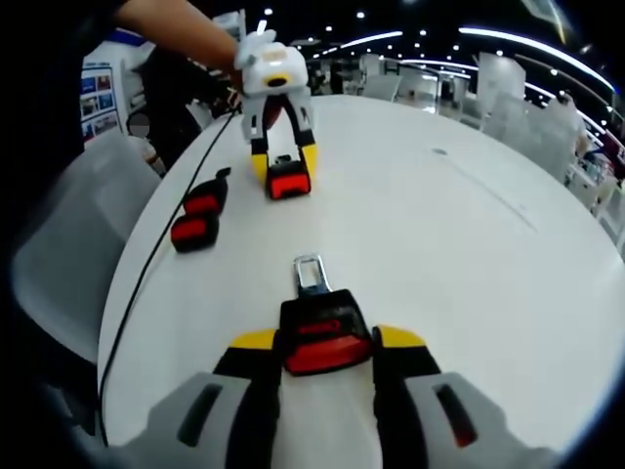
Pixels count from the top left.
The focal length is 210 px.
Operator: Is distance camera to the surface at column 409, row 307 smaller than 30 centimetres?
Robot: yes
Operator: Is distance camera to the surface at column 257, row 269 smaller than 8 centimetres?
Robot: no
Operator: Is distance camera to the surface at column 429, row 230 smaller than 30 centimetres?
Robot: yes
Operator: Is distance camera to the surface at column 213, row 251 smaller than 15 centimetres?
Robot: no
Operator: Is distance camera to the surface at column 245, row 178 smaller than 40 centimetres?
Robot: yes
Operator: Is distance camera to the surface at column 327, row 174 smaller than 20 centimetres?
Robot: no
